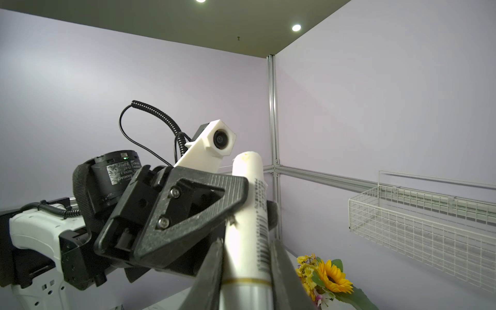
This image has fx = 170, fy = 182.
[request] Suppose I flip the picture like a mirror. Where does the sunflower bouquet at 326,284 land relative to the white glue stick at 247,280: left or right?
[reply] Left.
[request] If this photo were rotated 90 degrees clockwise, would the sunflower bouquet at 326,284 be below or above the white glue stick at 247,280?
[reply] Below.
